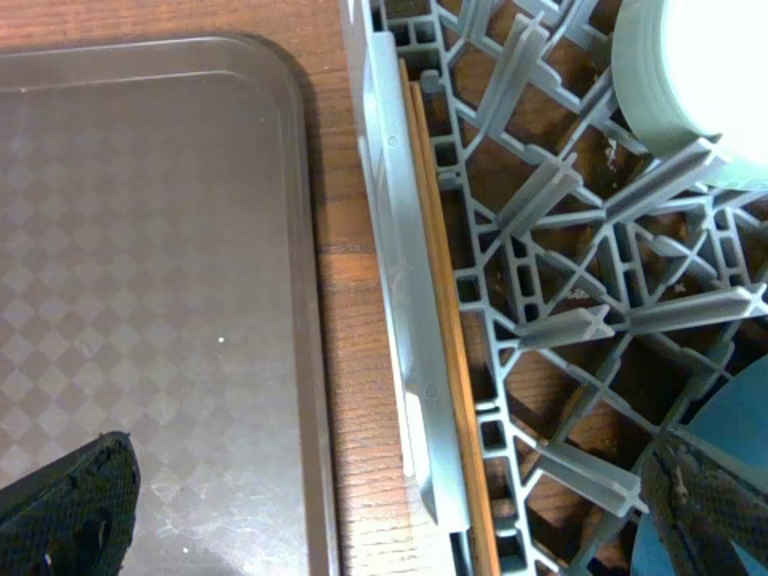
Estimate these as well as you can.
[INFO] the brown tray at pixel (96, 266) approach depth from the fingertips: 16.8 cm.
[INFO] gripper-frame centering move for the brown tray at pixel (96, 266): Left by 14.5 cm, down by 2.8 cm.
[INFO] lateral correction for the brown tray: Left.
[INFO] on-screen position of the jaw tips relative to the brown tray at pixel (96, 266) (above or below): Below.
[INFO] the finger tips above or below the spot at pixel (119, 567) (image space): Above.
